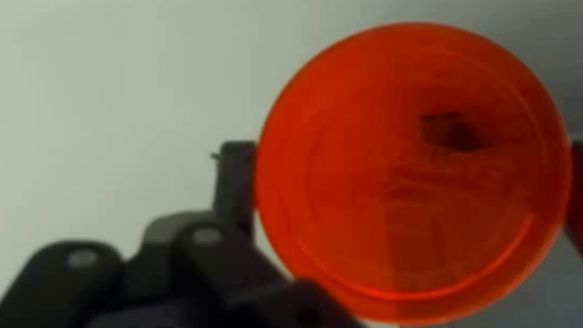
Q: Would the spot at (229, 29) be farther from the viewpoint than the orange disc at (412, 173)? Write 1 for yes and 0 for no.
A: 1
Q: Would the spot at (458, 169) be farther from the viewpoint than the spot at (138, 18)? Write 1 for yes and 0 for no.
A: 0
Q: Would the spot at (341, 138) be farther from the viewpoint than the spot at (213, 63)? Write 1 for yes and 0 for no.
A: 0
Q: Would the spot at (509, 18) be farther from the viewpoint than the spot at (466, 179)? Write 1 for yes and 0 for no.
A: 1
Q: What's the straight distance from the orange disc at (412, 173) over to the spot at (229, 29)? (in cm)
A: 17.6 cm
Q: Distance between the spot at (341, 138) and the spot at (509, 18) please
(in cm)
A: 17.9 cm
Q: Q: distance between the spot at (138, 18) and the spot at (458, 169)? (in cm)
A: 19.6 cm
